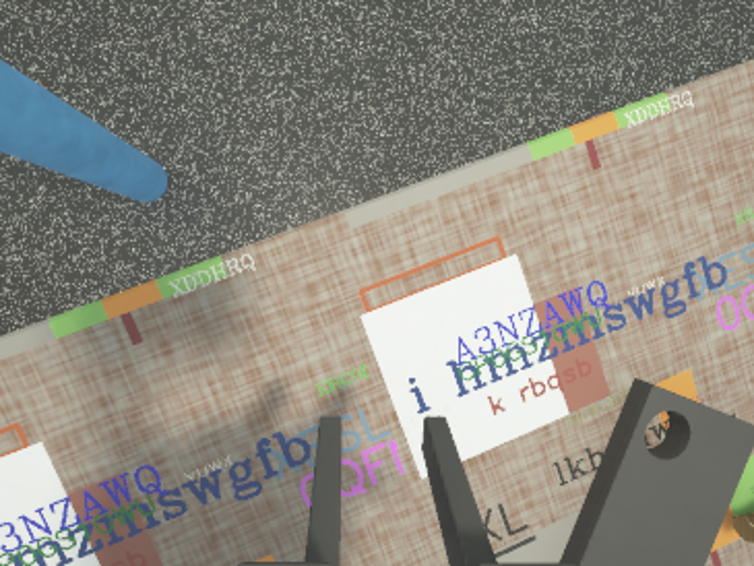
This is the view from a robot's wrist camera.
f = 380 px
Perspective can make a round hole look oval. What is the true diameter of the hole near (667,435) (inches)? approximately 1.1 in
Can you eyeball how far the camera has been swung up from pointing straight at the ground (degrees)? approximately 11 deg
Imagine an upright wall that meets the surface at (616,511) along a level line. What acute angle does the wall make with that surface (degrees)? approximately 89 deg
